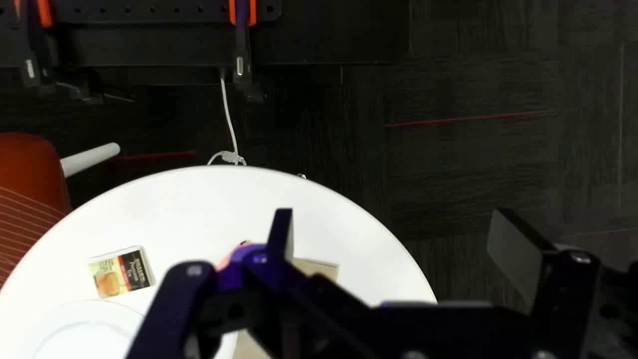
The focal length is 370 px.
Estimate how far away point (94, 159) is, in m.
0.957
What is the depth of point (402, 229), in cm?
122.5
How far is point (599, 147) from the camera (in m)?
1.265
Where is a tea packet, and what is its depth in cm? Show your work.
Position in the image: (121, 271)
Edge pixels: (94, 280), (145, 265)
Apparent size = √((145 − 94)² + (280 − 265)²) = 53 px
Actual size ≈ 6.2 cm
Depth = focal length × actual size / apparent size = 370 × 6.2 / 53 = 43.3 cm
